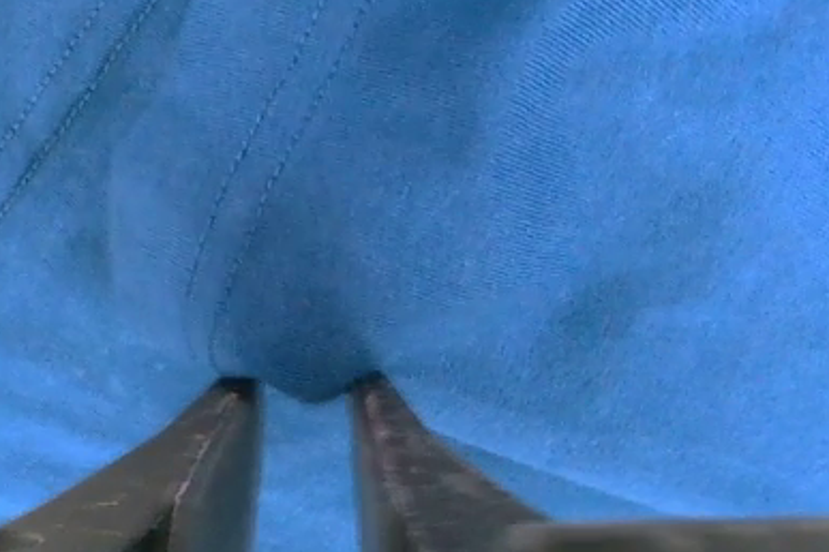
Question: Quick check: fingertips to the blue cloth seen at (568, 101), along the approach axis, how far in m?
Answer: Approx. 0.023 m

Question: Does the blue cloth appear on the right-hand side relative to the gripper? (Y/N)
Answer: Y

